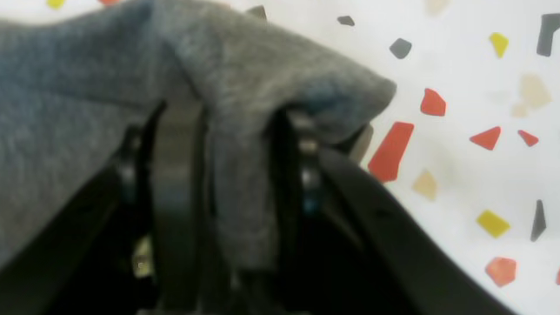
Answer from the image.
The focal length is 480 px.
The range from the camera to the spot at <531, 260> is 15 cm.
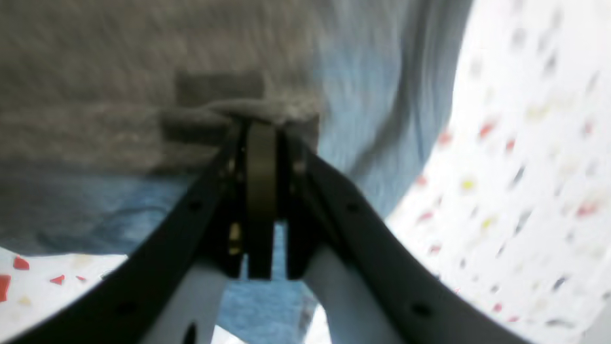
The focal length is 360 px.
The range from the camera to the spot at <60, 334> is 5 cm.
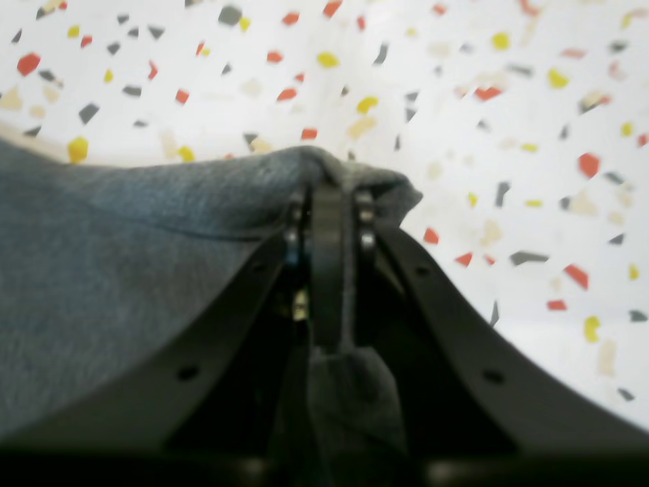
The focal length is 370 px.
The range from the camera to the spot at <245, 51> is 21 cm.
